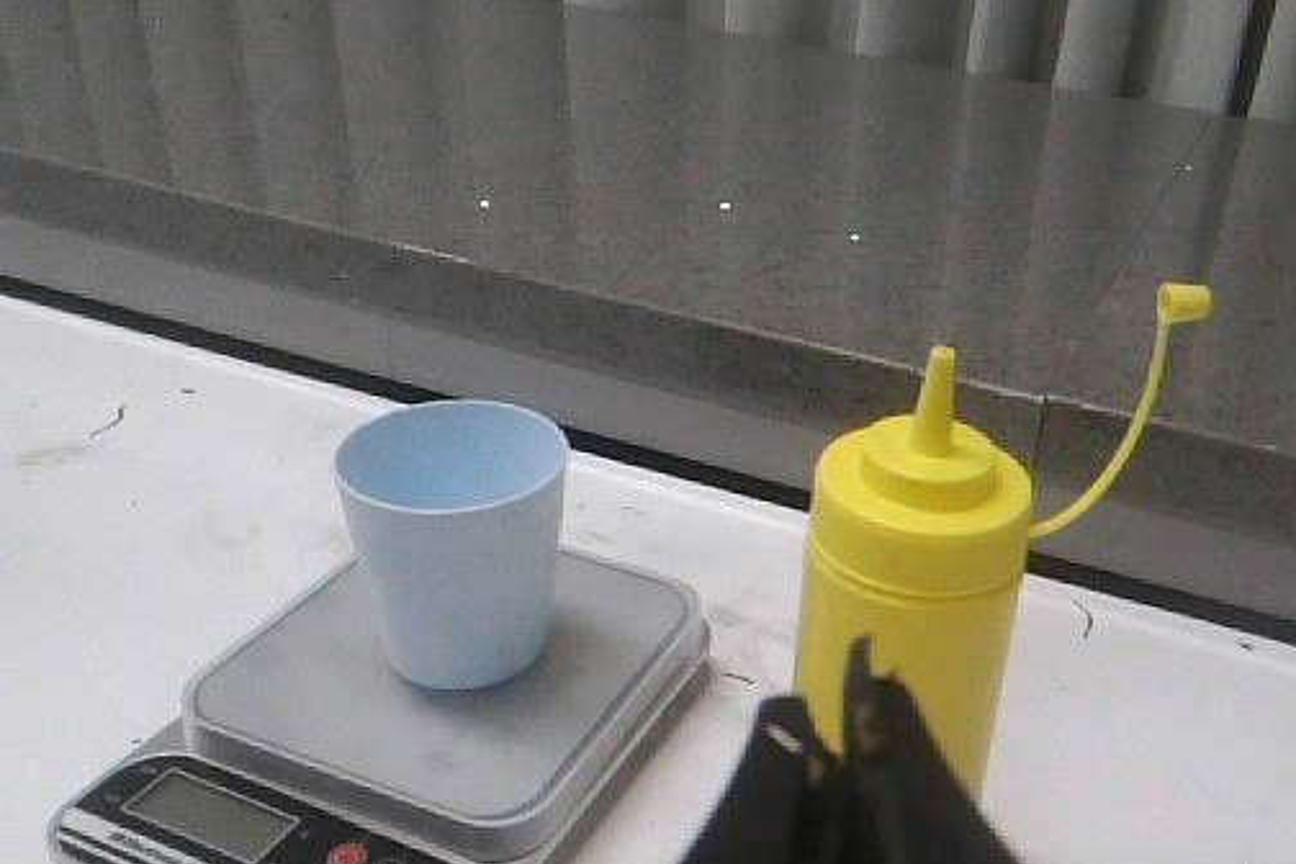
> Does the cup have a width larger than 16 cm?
no
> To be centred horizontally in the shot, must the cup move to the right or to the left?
right
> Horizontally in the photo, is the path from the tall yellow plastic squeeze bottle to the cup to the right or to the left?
left
